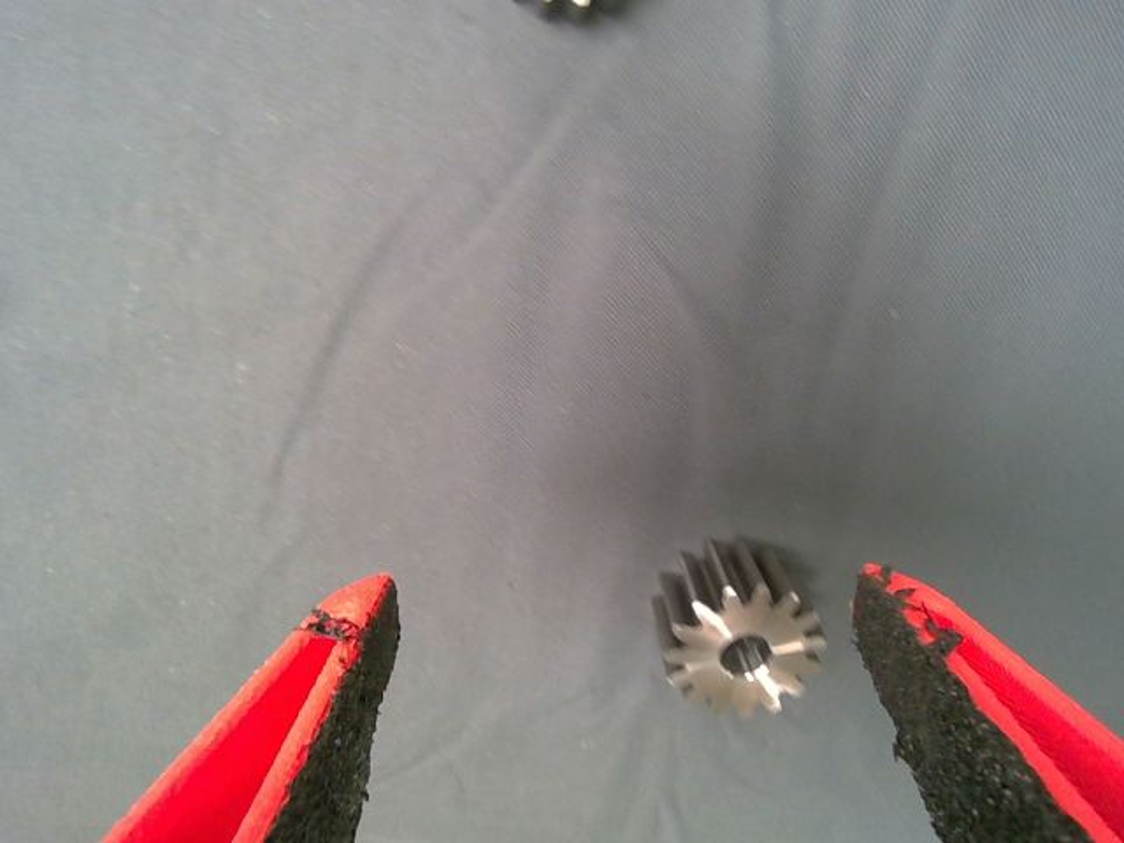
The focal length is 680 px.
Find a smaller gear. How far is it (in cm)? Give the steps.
Location: (738, 626)
Opposite edges: (721, 541), (756, 709)
Apparent span = √((756 − 721)² + (709 − 541)²) = 172 px
Real span ≈ 5.5 cm
Distance from the camera = focal length × real span / apparent span = 680 × 5.5 / 172 = 21.7 cm
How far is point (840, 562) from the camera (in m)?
0.22
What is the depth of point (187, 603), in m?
0.21
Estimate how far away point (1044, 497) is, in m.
0.22
